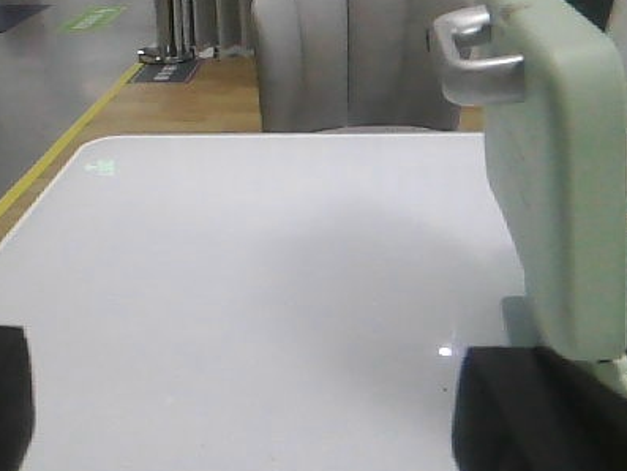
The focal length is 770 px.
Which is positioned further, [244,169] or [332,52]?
[332,52]

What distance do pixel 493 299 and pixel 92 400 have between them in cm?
31.0

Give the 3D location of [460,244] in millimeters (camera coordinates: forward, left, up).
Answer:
(696, -128, -7)

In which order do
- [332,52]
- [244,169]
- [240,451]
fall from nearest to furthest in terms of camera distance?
[240,451], [244,169], [332,52]

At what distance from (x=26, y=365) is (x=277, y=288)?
20.75 inches

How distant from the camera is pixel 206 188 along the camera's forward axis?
0.800 m

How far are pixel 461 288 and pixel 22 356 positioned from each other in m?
0.551

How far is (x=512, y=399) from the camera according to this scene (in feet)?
0.323

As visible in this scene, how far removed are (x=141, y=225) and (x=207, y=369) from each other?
0.237 metres

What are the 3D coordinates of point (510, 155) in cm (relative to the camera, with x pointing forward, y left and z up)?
(45.2, -11.2, 4.6)

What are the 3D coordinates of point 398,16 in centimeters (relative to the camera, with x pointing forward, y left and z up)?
(171.7, -18.7, 48.2)

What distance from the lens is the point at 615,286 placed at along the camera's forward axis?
37.5 cm

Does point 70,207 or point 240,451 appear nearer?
point 240,451

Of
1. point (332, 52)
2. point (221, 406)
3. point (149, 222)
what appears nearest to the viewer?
point (221, 406)

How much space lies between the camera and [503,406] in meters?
0.097

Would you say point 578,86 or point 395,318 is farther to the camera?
point 395,318

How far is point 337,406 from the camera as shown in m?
0.503

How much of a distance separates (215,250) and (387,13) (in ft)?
3.856

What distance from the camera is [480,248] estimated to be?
27.06 inches

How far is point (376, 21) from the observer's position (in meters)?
1.727

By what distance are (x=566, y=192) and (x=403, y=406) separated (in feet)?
0.660

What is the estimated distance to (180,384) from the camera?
0.521m

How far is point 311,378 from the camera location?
1.735ft
